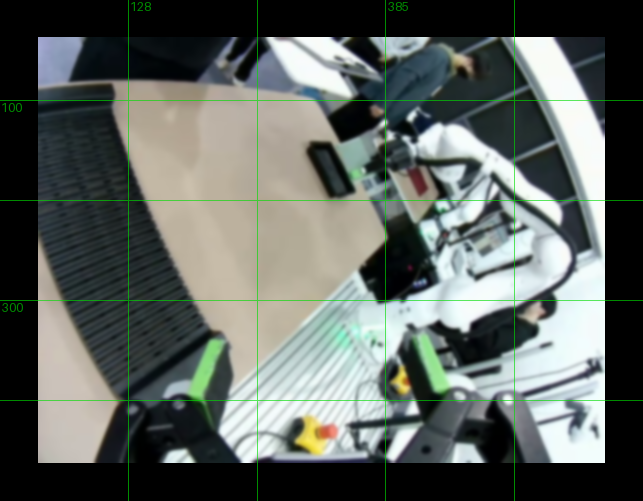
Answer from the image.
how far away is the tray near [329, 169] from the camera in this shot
96.7cm.

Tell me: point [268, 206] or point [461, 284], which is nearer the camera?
Point [268, 206].

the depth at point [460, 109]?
406.6cm.

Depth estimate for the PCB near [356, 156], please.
108.4cm.

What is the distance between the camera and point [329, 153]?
100.5cm.

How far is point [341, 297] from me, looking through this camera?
106.1cm.

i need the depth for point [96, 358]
30.5cm.

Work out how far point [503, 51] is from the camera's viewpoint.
338.8cm.

